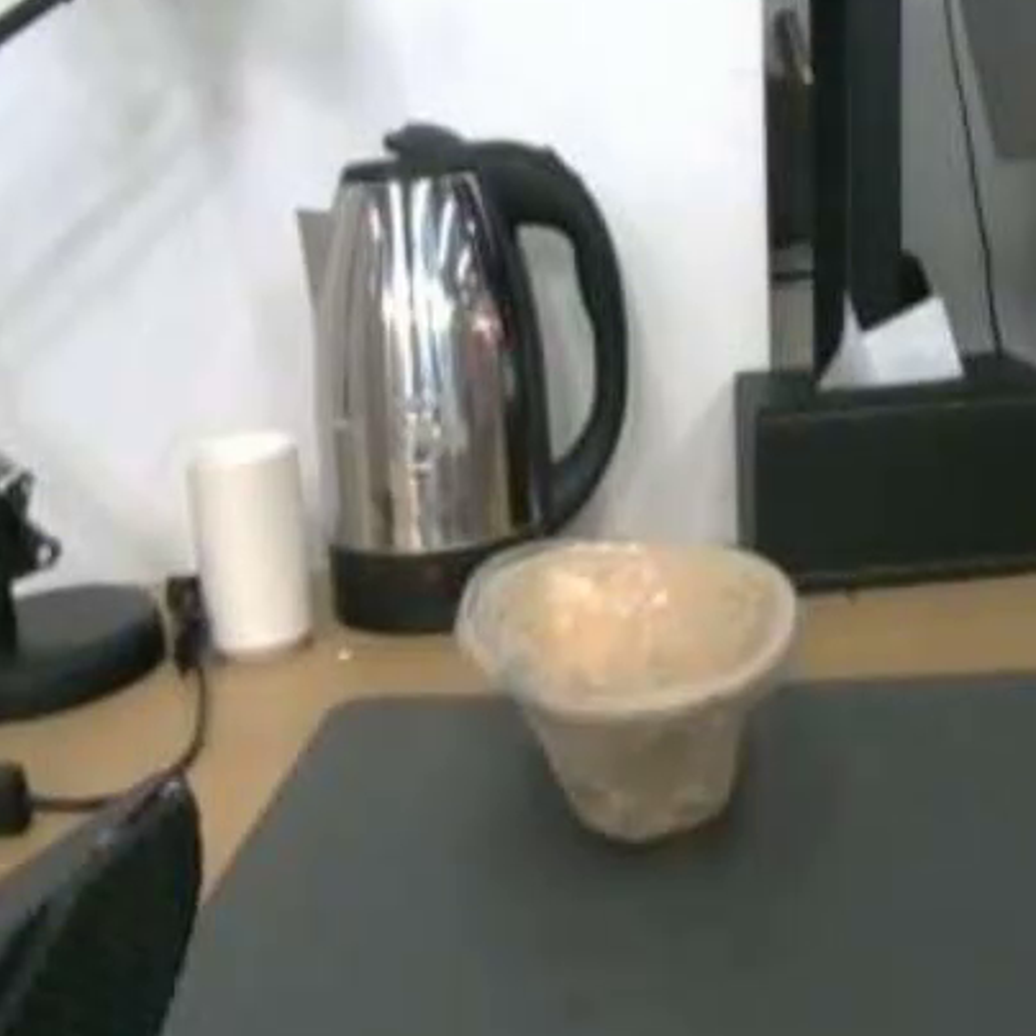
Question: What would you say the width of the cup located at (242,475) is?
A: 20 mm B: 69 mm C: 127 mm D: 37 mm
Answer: B: 69 mm

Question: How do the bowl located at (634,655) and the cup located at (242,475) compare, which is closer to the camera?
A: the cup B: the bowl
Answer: B: the bowl

